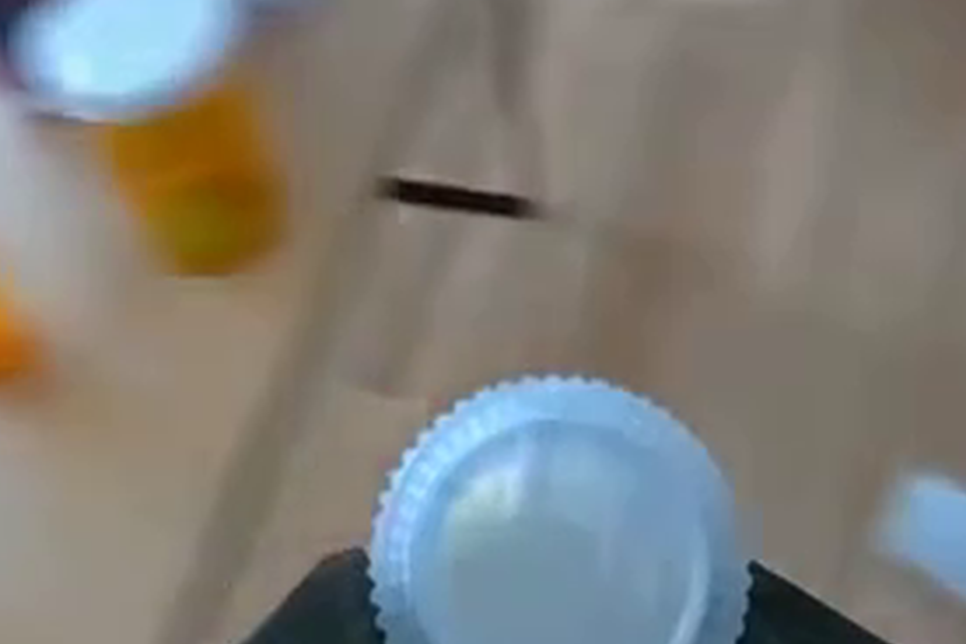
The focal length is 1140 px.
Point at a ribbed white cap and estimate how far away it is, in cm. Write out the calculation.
Location: (558, 565)
Endpoints: (369, 568), (747, 568)
Size in the image = 747 - 369 = 378 px
Actual size ≈ 3.1 cm
Distance = focal length * actual size / size in the image = 1140 * 3.1 / 378 = 9.3 cm
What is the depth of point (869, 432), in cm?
41.3
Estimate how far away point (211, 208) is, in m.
0.282
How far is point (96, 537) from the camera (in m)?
0.261
